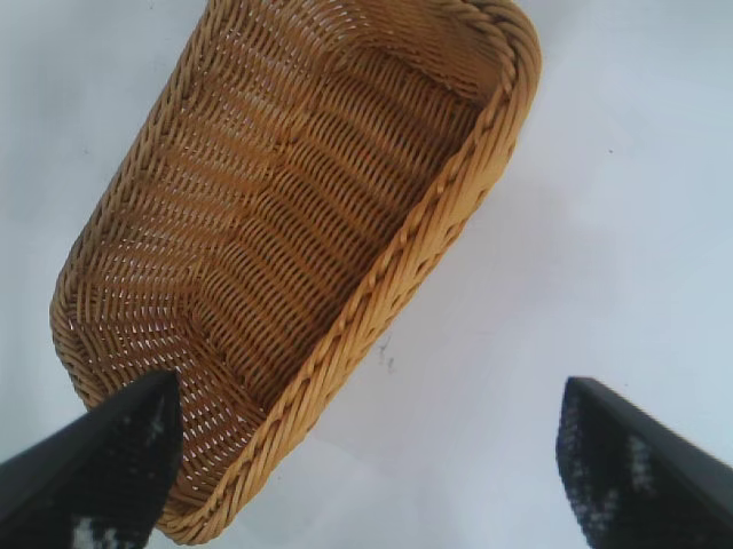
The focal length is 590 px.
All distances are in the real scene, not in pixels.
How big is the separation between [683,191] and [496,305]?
0.315 feet

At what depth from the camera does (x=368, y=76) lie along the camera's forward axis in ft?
1.123

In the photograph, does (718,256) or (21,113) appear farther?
(21,113)

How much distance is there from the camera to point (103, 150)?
1.540 feet

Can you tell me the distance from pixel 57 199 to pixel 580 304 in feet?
1.391

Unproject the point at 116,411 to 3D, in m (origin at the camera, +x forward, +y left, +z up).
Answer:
(0.099, 0.040, -0.025)

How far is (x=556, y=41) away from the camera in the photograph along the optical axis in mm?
293

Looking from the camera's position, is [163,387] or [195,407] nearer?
[163,387]

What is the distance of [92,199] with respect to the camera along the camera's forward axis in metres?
0.473

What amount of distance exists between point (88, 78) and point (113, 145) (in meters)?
0.070

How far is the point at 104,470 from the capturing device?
9.0 centimetres

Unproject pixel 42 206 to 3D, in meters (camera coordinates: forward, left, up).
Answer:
(0.509, 0.270, 0.048)

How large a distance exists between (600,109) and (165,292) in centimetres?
27.4

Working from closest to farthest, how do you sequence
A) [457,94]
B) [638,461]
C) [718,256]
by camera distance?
[638,461] < [718,256] < [457,94]

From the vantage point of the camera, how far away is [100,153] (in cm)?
47.1

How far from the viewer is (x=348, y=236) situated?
33.9cm

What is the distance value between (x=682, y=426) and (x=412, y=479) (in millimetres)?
130

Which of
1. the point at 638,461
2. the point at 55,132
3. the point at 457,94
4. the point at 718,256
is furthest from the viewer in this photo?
the point at 55,132

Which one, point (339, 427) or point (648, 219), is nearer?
point (648, 219)

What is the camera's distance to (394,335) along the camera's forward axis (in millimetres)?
320

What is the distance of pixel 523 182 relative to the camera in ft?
0.965

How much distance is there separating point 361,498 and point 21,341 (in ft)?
1.144

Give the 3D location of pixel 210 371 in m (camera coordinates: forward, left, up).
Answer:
(0.370, 0.094, -0.068)
